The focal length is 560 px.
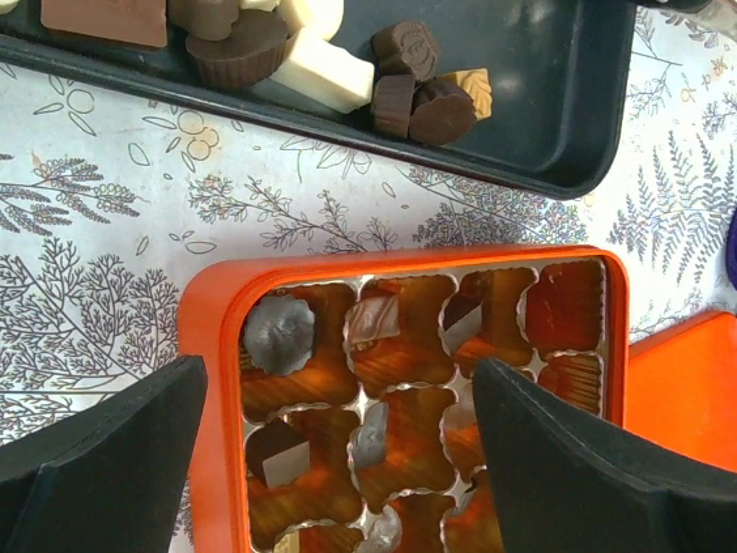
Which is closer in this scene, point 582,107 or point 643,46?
point 582,107

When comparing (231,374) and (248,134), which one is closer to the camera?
(231,374)

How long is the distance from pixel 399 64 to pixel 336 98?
33mm

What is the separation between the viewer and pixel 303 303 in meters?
0.206

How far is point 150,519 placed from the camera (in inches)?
4.14

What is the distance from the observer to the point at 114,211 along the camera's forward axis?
0.191 metres

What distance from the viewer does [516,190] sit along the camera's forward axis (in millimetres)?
264

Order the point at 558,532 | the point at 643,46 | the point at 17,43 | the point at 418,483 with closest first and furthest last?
the point at 558,532 → the point at 17,43 → the point at 418,483 → the point at 643,46

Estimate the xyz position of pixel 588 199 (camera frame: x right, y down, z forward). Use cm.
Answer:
(12.3, -4.3, 32.1)

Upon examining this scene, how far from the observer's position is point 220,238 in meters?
0.211

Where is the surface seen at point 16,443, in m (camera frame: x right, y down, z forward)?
(-0.056, 0.026, 0.085)

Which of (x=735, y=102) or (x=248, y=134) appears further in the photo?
(x=735, y=102)

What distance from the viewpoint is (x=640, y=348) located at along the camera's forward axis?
1.151 ft

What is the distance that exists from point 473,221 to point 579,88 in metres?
0.096

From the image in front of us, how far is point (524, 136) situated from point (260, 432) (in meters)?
0.194

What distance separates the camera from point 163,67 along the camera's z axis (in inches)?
7.59

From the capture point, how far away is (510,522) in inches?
4.56

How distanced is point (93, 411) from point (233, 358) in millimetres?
64

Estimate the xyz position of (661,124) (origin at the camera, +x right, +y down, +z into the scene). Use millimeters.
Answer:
(179, -93, 352)

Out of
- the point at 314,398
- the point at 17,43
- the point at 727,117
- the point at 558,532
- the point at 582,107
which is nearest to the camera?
the point at 558,532

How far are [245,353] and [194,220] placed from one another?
0.053m

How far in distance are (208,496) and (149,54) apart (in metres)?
0.151

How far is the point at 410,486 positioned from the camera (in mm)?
218
